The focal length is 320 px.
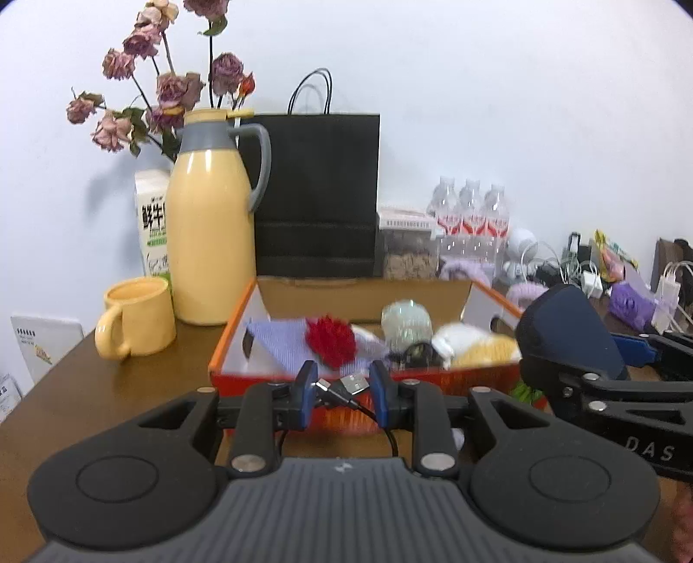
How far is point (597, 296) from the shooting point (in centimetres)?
62.4

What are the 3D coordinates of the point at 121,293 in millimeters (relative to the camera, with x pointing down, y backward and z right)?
(6, -380, -316)

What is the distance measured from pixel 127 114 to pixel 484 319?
0.701 meters

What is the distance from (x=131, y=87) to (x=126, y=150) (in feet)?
0.535

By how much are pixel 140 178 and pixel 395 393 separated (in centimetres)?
57.8

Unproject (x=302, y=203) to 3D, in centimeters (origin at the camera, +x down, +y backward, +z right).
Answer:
(-15.3, -56.3, -7.6)

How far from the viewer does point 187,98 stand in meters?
0.401

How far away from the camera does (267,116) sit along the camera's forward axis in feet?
1.687

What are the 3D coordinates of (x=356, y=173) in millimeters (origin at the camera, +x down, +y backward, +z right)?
(-201, -540, 21)

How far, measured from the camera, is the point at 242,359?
0.300 m

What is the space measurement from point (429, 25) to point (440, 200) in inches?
16.76

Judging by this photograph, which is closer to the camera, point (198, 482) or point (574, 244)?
point (198, 482)

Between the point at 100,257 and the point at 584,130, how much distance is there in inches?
52.73

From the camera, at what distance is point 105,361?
1.086 ft

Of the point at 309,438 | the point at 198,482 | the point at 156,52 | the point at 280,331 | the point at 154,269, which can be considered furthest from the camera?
the point at 154,269

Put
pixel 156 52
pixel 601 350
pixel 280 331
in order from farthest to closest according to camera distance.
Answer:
pixel 156 52 → pixel 280 331 → pixel 601 350

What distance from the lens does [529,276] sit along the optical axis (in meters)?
0.710

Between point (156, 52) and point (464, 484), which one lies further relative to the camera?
point (156, 52)

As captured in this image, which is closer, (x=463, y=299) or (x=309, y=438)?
(x=309, y=438)

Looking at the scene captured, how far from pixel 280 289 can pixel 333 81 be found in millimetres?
461

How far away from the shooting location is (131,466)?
0.049m

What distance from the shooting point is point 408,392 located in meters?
0.101

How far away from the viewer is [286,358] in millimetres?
267
